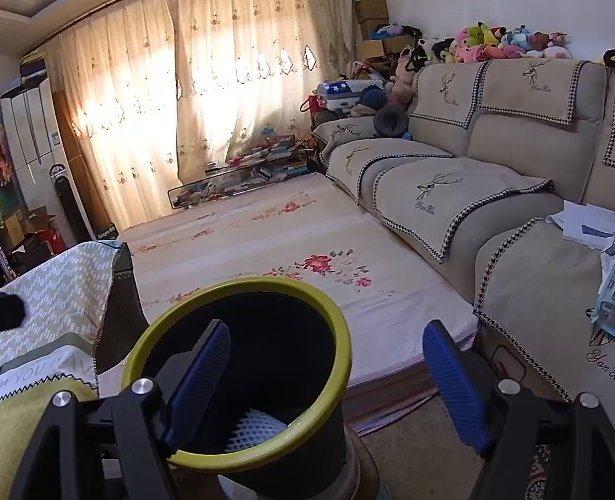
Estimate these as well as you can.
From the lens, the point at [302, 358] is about three hundred sixty millimetres away.
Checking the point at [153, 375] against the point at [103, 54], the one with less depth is the point at [153, 375].
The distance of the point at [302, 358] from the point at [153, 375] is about one hundred seventy-nine millimetres.
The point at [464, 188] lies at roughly nine hundred twelve millimetres from the camera.
